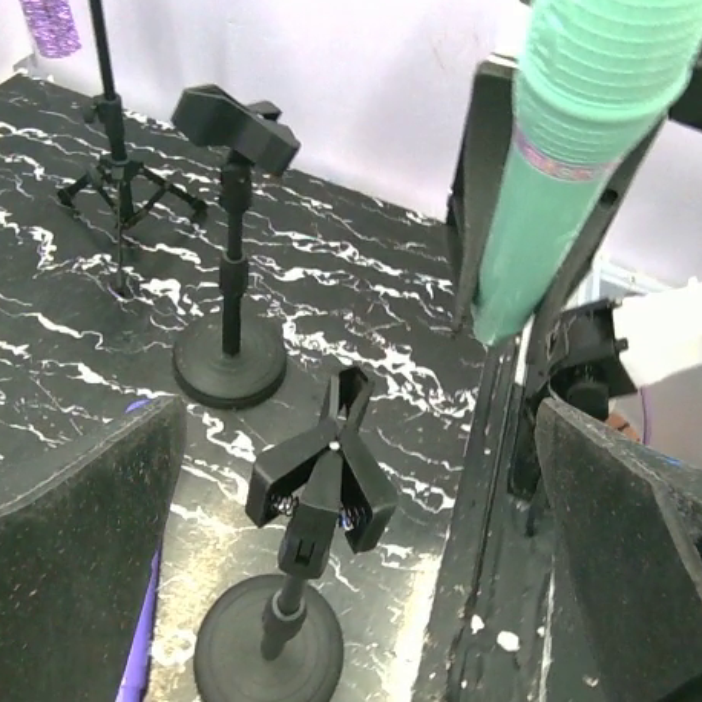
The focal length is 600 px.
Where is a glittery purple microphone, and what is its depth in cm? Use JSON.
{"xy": [60, 26], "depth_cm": 51.5}
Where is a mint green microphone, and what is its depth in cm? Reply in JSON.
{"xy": [618, 34], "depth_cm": 14.0}
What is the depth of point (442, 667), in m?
0.468
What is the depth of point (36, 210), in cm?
66.1
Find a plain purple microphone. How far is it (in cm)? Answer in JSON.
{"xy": [141, 670], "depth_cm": 41.0}
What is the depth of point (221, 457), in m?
0.531
